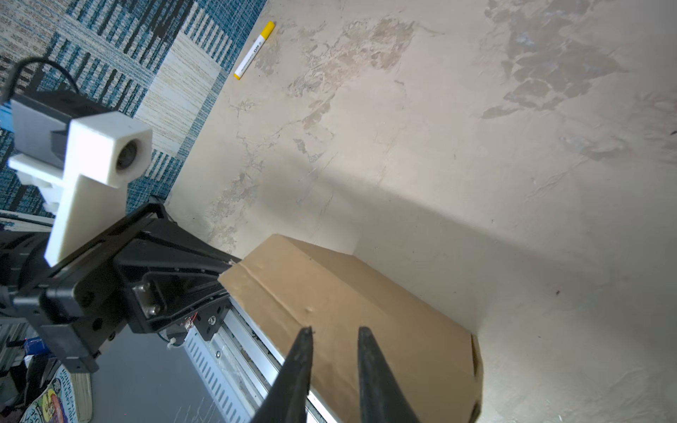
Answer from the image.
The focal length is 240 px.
### how much left or right till im lined up with the box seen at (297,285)
(in centimetres) Reply in plain English.
About 2.2 cm left.

### what depth is the box at
(in centimetres) Reply in plain English.
It's roughly 14.8 cm from the lens.

